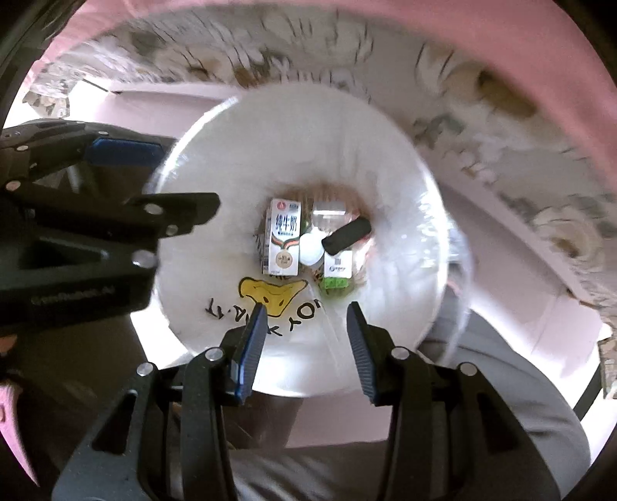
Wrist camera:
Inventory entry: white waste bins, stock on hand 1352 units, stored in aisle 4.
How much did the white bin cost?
I can't tell the bin's price from the photo.
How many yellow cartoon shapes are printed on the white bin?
One
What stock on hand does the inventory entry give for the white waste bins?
1352 units
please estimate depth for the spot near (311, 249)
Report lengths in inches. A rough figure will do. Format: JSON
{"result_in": 15}
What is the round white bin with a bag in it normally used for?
Holding trash
